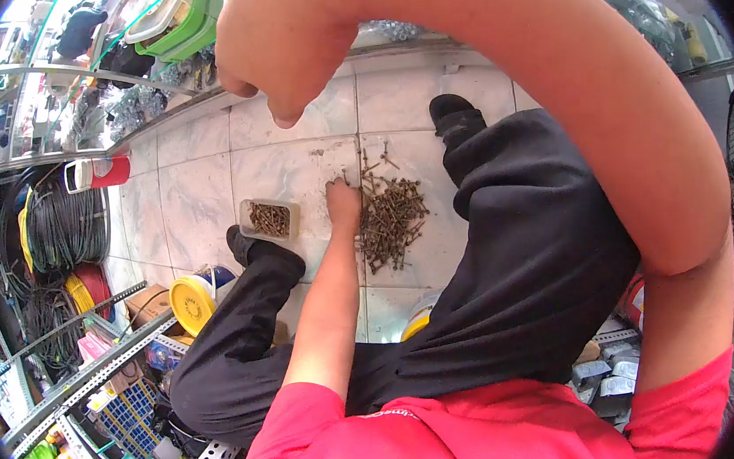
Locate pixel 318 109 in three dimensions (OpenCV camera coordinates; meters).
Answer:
(-0.126, -0.312, 0.651)

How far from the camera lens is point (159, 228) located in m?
0.866

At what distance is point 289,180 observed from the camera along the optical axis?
0.711 m

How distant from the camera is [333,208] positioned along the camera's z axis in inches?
23.22

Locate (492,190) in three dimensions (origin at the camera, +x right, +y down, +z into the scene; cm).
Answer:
(11.1, -3.4, 22.0)

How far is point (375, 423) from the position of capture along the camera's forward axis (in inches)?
8.52

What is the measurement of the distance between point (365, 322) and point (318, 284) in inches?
15.02

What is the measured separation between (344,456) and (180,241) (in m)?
0.977

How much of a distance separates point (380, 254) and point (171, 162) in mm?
819

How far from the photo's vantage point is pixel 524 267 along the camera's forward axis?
18.4 cm

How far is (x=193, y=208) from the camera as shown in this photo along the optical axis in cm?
80.1

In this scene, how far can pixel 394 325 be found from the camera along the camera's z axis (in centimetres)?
73.9

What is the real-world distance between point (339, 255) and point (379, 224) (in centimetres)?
21.8

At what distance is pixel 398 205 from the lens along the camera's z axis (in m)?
0.648

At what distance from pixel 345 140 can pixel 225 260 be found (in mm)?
544

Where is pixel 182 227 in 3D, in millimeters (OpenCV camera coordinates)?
(-681, -6, 833)

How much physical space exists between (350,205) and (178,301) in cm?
62.8

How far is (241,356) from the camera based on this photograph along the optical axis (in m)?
0.383
